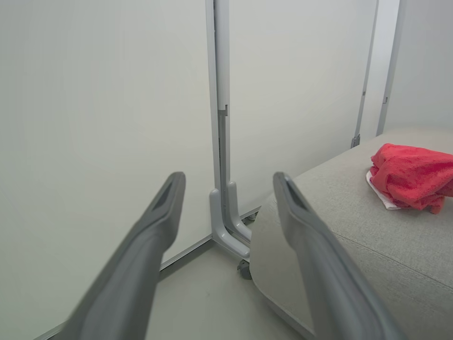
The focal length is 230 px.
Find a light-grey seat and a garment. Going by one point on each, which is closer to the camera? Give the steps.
Light-grey seat: at (446, 262), depth ≈ 30.0 cm
Garment: at (421, 175), depth ≈ 36.8 cm
Compare the depths: 30.0 < 36.8
Answer: light-grey seat
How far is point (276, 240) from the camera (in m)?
0.469
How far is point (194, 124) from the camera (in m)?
0.640
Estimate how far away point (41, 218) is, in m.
0.440
